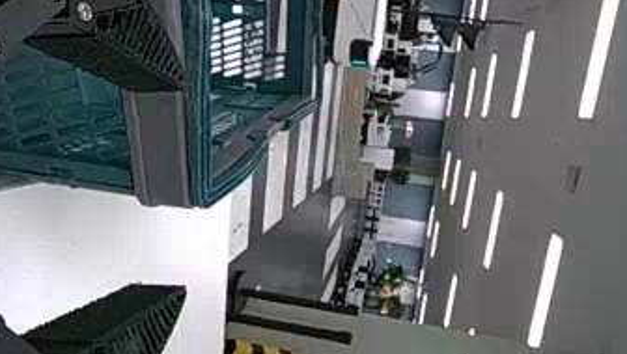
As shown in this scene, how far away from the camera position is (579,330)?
317.9 cm

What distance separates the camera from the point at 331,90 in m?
5.43

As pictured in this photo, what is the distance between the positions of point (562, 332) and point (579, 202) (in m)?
1.19

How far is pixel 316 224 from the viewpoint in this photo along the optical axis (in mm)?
5771

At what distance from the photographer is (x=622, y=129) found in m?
3.05

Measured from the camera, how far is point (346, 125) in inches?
276.37

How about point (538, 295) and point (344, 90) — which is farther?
point (344, 90)

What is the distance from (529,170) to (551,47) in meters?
1.56

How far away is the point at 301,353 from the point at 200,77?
264.5 centimetres

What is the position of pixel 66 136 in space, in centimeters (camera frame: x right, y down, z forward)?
(-14.8, -2.4, 24.7)

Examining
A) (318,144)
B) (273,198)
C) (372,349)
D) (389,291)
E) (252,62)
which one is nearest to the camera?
(252,62)

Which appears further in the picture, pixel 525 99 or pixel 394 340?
pixel 525 99

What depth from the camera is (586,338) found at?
3061mm

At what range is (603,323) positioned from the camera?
2.87m

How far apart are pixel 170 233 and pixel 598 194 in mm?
3731

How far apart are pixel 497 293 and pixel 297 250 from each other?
116.05 inches

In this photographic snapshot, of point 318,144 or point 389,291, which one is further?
point 389,291

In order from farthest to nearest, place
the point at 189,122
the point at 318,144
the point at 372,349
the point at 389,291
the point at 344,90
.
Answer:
1. the point at 389,291
2. the point at 344,90
3. the point at 318,144
4. the point at 372,349
5. the point at 189,122

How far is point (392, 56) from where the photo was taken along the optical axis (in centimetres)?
880.6

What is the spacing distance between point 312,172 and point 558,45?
328.3cm

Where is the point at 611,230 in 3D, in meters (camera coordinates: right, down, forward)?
(2.276, 0.407, 2.978)

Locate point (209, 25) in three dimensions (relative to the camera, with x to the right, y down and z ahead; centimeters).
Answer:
(-5.1, -7.5, 20.4)

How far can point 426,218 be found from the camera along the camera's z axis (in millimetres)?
11494
